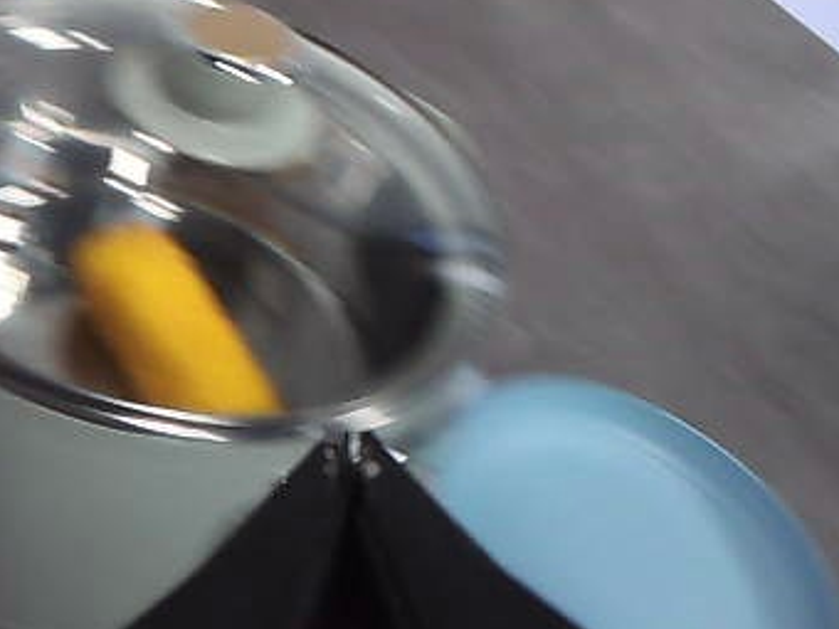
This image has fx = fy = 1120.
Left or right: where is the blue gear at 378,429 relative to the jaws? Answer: Can't see any blue gear
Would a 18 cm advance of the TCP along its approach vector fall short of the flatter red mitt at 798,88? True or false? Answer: Not in the image
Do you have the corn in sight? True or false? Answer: True
